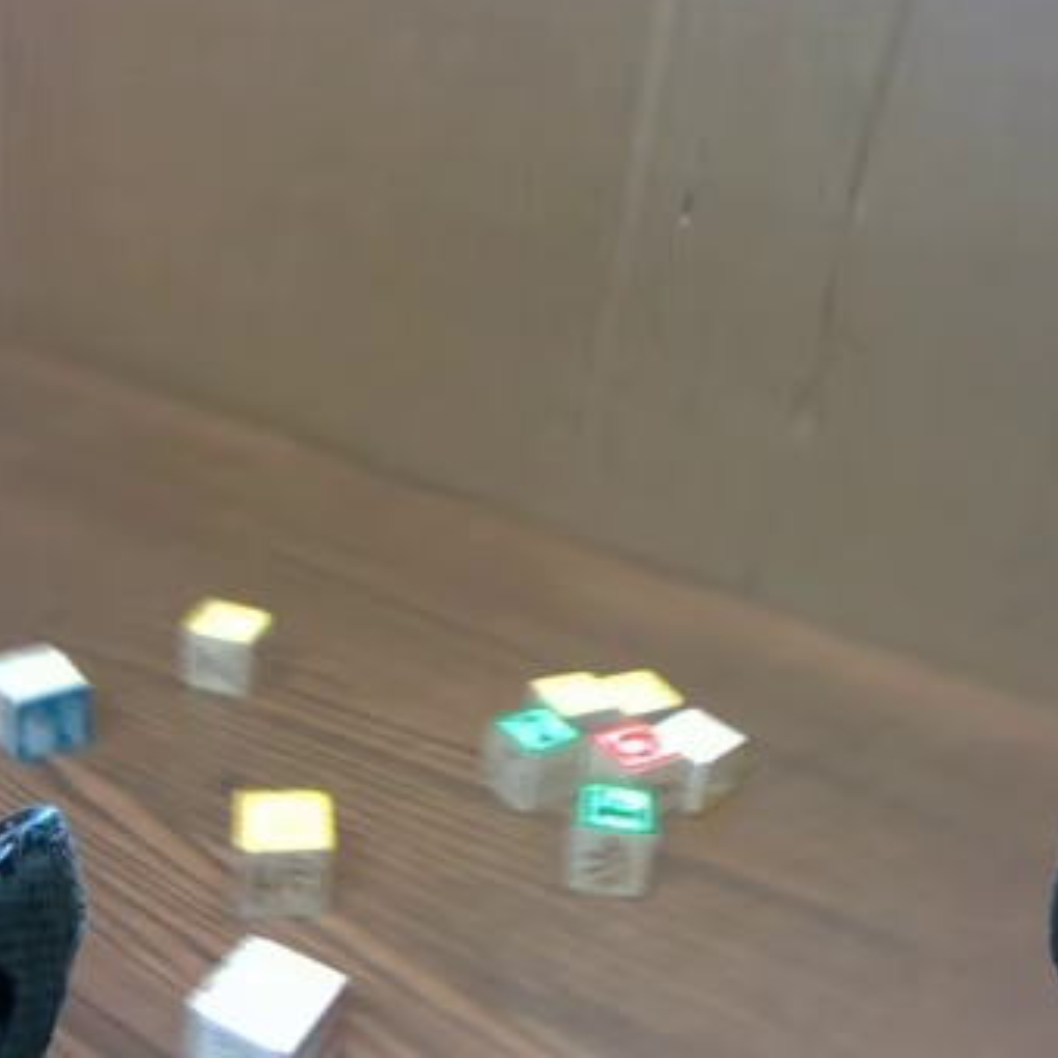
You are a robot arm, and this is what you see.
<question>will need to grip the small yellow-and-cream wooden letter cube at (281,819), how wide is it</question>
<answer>Close to 1.3 inches.</answer>
